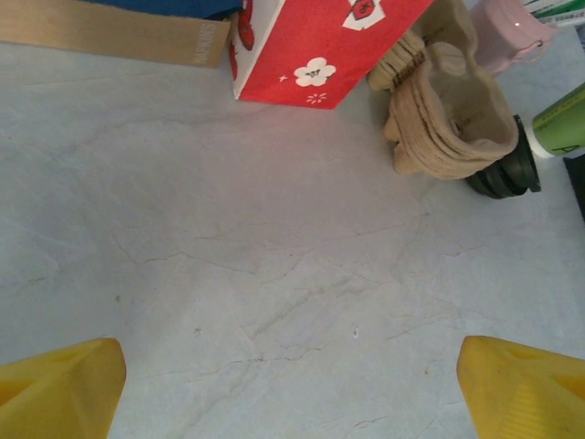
In the real scene, the point at (316, 352) and the point at (260, 360) are separated by 4.9cm, point to point.
The distance between the lens and the point at (26, 161) is 25.7cm.
Depth comparison of the point at (409, 189) and the point at (260, 360): the farther is the point at (409, 189).
From the viewpoint of this photo, the point at (263, 342) is 28.2cm away.
The distance between the lens and the point at (37, 138) is 26.4cm.
The estimated depth of the point at (239, 225) from the camera is 30.4cm.
The photo places the point at (316, 352) at a depth of 29.6cm.
The Euclidean distance from the point at (239, 225) to the point at (409, 189) measures 19.8cm.
